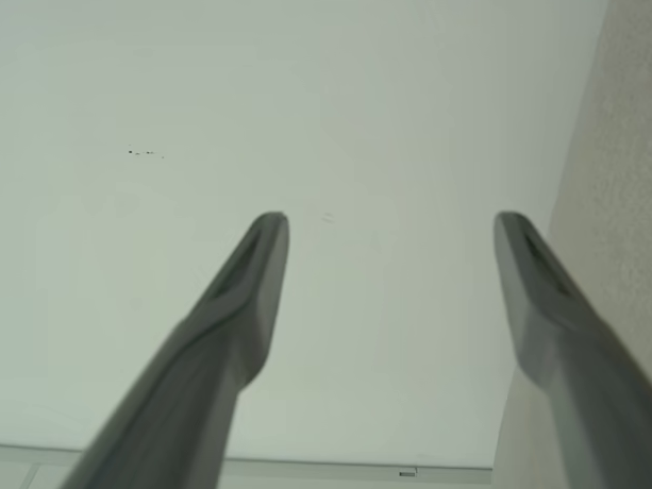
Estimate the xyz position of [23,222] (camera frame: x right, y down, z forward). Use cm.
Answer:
(-45.3, -3.5, 82.8)

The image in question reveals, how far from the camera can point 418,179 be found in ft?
2.247

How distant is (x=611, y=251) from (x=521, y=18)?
0.339 meters

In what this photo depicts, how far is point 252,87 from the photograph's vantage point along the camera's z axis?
0.637 meters

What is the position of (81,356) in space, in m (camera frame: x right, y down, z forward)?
(-0.447, 0.204, 1.023)

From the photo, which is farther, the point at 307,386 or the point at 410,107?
the point at 307,386

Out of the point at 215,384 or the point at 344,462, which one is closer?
the point at 215,384

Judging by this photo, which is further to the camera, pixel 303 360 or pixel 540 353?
pixel 303 360

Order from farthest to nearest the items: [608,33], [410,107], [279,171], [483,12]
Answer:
[279,171]
[410,107]
[483,12]
[608,33]

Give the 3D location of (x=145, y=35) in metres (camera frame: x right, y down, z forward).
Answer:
(-0.212, -0.247, 0.615)

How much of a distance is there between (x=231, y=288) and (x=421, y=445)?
1.106 m

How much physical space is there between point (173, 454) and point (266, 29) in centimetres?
59.0

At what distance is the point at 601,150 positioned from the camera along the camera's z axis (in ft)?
1.097

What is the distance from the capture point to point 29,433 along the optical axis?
1215 mm

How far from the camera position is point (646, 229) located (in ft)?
0.868

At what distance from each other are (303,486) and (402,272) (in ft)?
1.963

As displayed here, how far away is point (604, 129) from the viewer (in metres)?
0.331

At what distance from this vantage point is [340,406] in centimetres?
103.2

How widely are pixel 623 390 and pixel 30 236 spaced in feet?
3.013

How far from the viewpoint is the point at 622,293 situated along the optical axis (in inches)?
11.45

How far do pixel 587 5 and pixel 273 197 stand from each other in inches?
18.14

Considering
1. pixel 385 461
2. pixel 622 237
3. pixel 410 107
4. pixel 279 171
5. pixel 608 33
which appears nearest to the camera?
pixel 622 237

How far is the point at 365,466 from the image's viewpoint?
45.59 inches
